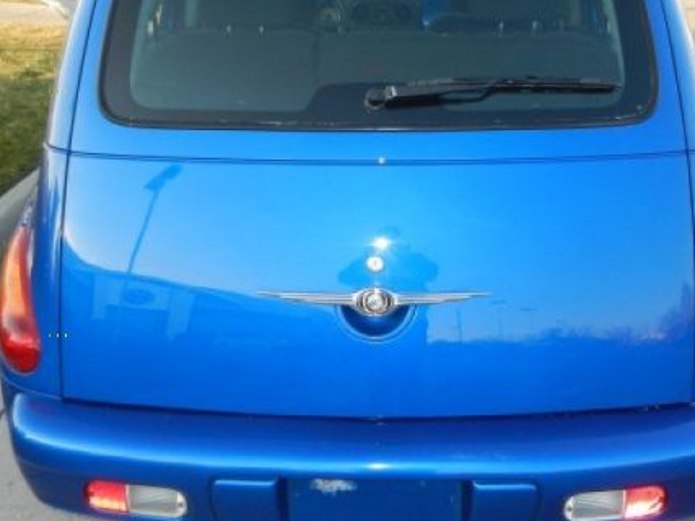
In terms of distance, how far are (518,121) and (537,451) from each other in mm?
709

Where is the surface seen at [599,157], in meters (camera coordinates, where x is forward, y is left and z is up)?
(2.22, -0.54, 0.22)

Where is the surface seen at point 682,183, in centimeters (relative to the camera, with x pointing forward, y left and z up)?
(222, -72, 17)

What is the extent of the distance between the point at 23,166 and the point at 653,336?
4.39 meters

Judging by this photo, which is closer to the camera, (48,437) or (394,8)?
(48,437)

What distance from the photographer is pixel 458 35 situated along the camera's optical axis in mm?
2579

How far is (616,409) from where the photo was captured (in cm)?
220

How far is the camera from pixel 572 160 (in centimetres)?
221

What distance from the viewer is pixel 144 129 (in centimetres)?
229

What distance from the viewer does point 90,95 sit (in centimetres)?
237

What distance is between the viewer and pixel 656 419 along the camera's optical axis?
2.21 meters

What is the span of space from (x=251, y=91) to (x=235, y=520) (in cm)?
95

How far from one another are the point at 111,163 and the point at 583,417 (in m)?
1.15

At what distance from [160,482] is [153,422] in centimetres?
13

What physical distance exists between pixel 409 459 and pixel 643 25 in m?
1.15

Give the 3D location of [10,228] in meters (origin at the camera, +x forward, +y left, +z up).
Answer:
(4.94, 1.59, 0.15)

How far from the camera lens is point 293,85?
2.39m

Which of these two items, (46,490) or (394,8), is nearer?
(46,490)

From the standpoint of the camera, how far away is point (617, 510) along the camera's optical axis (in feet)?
7.33

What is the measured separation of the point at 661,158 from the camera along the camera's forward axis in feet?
7.34
